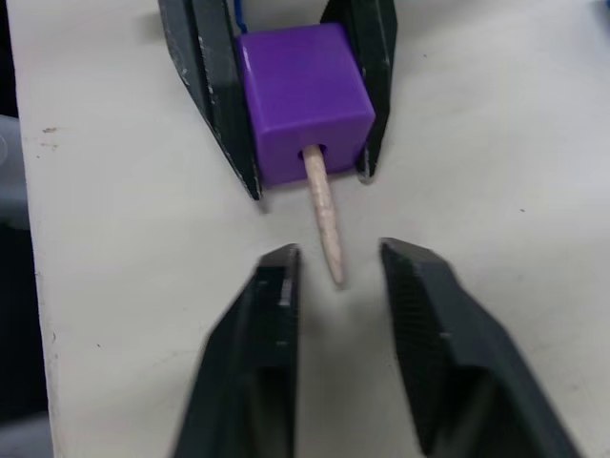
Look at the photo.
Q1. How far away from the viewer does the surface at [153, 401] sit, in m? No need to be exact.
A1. Its depth is about 0.09 m.

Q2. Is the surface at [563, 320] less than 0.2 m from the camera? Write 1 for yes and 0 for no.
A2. 1

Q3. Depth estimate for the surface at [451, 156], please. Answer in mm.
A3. The surface at [451, 156] sits about 112 mm away.

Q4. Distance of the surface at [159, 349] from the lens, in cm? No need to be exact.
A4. I'd estimate 10 cm.

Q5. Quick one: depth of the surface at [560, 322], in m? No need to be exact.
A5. The surface at [560, 322] sits about 0.10 m away.

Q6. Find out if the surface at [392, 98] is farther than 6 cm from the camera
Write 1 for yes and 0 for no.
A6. 1

